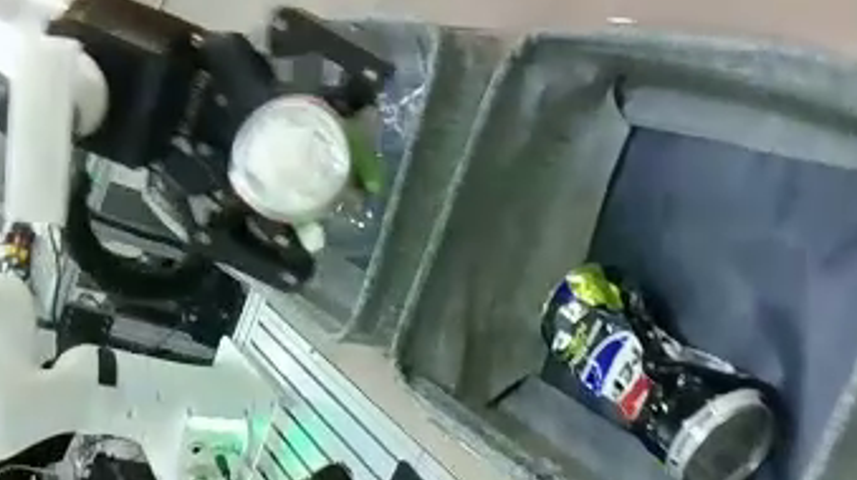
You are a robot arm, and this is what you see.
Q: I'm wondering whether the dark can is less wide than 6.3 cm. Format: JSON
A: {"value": true}
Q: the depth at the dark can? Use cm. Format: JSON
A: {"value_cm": 36.7}
